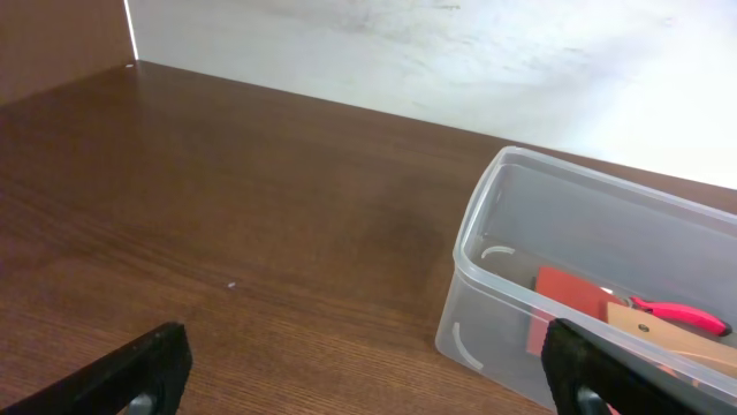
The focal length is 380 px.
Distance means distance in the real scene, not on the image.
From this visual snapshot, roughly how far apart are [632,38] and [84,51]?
0.84 metres

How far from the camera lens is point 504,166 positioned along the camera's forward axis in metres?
0.35

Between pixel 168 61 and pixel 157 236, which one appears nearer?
pixel 157 236

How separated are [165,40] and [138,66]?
2.78 inches

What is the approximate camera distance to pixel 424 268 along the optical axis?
1.172ft

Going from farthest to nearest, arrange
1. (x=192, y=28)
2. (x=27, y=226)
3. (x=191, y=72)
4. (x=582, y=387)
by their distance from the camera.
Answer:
(x=191, y=72), (x=192, y=28), (x=27, y=226), (x=582, y=387)

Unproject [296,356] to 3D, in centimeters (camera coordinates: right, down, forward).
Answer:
(-5.4, 10.8, 27.1)

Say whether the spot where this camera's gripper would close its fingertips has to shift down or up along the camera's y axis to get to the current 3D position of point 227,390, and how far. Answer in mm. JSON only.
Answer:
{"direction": "down", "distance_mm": 87}

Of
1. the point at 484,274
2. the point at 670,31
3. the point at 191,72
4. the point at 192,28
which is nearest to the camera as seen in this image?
the point at 484,274

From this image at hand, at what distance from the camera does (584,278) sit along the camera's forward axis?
371mm

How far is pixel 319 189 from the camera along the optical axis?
44.1 centimetres

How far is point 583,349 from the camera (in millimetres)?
79

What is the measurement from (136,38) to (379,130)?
499 millimetres

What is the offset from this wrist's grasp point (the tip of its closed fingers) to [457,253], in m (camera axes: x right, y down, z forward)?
(0.055, -0.006, 0.136)

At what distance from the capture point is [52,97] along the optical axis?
0.55 metres

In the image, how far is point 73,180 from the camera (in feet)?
1.32

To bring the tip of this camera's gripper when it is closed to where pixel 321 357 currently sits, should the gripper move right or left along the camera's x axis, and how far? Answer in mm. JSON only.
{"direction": "left", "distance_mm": 35}

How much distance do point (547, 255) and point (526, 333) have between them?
0.18 meters

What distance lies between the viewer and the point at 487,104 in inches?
23.37

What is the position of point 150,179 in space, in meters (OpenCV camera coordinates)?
(-0.249, -0.033, 0.420)

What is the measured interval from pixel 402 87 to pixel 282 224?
1.127ft

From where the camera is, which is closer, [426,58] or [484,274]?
[484,274]

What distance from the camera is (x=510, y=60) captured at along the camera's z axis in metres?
0.55

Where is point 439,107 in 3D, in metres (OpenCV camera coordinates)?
(0.113, -0.166, 0.615)

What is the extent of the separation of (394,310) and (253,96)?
0.48 m

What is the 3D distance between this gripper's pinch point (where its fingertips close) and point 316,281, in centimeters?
24.1

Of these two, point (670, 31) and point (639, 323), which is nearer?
point (639, 323)
